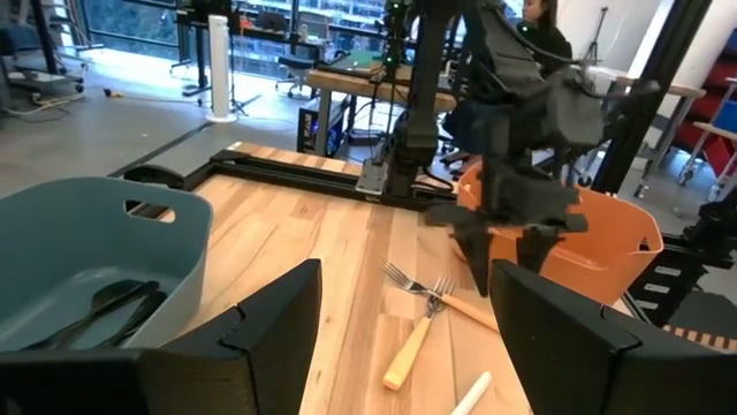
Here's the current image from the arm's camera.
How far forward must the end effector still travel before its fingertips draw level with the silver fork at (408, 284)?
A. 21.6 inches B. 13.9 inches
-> B
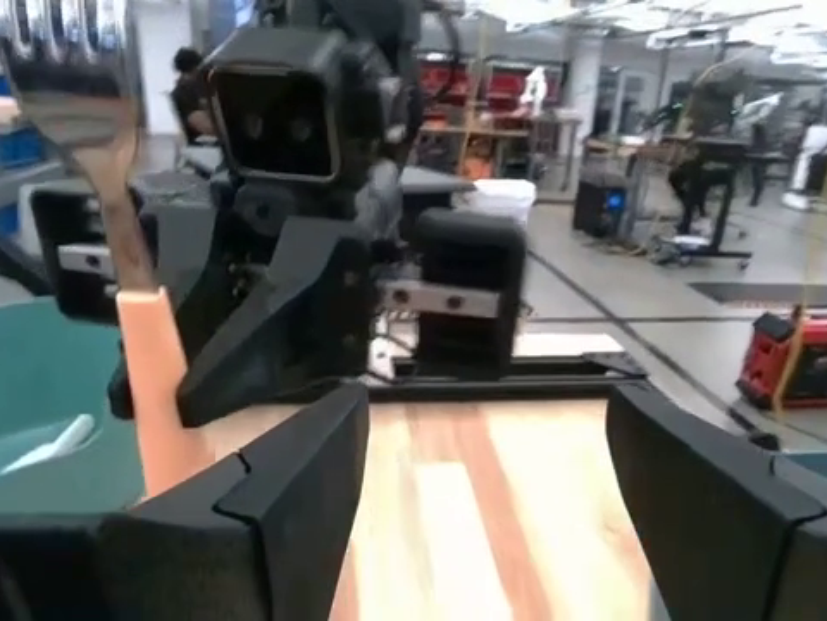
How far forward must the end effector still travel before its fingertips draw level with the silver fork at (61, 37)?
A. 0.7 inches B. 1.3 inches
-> A
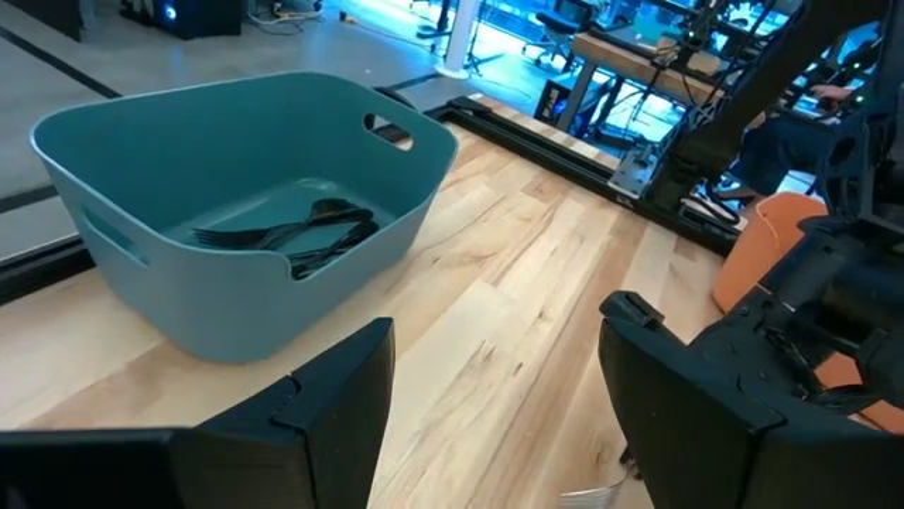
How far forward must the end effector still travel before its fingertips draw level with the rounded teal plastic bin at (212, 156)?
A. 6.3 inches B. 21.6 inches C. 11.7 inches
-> C
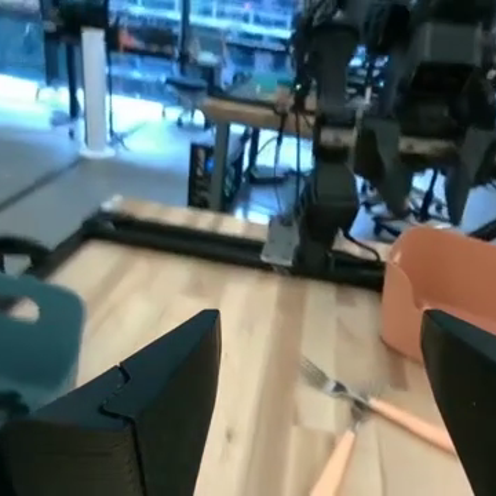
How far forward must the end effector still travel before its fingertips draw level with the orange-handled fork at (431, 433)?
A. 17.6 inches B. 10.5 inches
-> B
